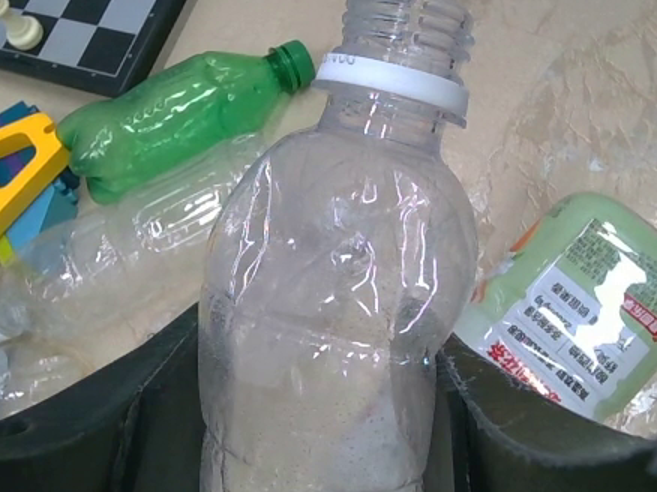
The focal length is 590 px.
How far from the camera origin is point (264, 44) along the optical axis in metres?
0.411

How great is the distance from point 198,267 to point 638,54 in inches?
11.76

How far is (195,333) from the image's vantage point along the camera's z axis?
0.390 feet

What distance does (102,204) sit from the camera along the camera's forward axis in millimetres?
353

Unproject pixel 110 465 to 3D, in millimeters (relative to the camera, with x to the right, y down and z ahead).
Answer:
(-26, 27, 73)

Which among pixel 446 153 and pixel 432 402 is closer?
pixel 432 402

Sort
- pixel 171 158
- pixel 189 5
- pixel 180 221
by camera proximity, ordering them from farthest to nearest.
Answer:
pixel 189 5
pixel 171 158
pixel 180 221

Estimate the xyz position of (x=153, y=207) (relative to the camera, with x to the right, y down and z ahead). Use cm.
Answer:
(-9.9, -2.2, 33.3)

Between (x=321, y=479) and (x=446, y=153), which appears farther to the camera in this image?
(x=446, y=153)

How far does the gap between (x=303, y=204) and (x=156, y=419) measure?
0.041 m

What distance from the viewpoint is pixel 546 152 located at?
0.346m

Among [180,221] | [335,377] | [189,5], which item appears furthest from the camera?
[189,5]

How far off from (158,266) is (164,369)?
0.791 feet

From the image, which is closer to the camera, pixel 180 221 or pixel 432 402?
pixel 432 402

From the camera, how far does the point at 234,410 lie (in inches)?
3.93

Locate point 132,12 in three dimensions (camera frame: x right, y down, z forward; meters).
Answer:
(-0.142, -0.169, 0.418)

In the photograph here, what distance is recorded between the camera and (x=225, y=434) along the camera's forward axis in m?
0.102

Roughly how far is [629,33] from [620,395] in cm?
24.0

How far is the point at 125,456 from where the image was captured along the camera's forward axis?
77 millimetres

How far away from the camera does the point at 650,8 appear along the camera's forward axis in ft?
1.178

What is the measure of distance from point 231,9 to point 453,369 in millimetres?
393

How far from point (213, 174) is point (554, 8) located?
0.810 feet

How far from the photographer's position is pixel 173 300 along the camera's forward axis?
36.3 cm
